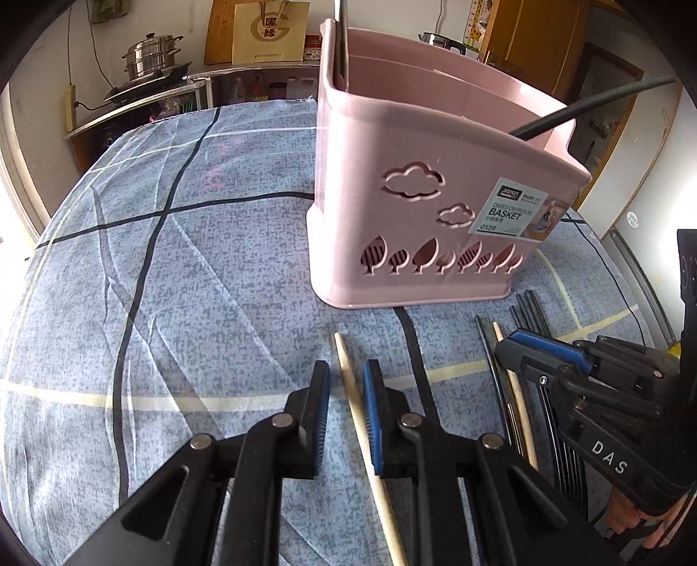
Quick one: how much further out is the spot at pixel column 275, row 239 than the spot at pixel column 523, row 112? 7.5 cm
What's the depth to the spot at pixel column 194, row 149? 24.4 cm
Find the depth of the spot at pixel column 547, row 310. 17.0 cm
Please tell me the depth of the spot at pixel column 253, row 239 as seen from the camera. 17.2 cm
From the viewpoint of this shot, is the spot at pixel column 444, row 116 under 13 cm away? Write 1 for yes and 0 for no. 1
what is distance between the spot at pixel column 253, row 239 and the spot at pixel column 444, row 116 14.1 cm
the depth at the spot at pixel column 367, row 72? 8.6 cm
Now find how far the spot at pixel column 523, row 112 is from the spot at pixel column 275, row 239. 18.0 cm
